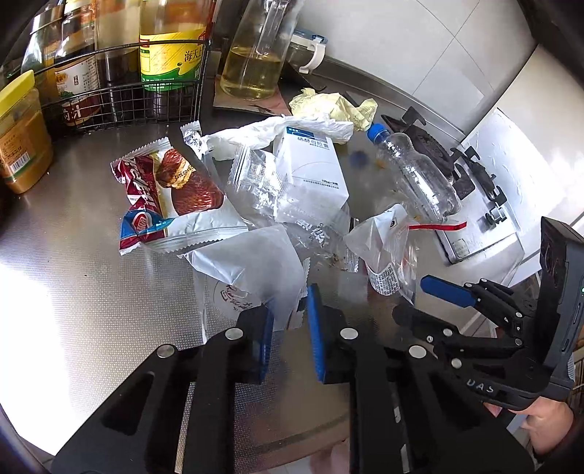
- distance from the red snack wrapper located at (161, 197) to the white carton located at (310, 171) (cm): 10.3
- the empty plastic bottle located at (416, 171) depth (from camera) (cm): 22.5
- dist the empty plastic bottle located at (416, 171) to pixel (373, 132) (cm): 8.4
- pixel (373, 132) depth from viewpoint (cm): 26.7
